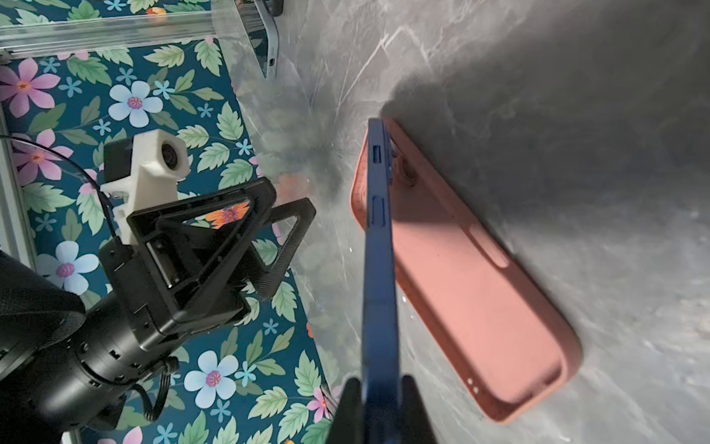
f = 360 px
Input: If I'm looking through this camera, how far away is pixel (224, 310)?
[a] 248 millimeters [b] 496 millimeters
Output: a
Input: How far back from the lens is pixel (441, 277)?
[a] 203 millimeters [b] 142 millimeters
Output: a
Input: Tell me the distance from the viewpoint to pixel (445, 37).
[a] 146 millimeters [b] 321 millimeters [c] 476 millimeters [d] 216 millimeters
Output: a
